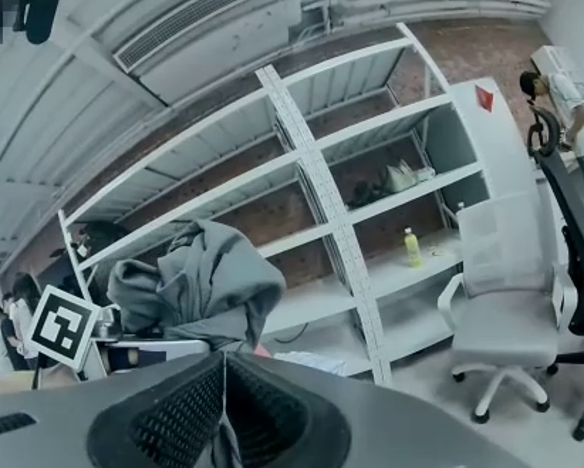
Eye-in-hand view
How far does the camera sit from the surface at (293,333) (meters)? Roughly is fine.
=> It's roughly 1.84m from the lens.
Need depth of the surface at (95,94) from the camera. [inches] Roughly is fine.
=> It's about 50in away.
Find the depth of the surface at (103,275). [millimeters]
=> Somewhere near 1806mm.
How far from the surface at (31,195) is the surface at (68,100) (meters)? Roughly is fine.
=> Straight line: 1.83m.
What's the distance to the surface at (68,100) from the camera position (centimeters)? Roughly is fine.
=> Looks like 110cm.
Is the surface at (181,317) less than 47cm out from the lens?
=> Yes
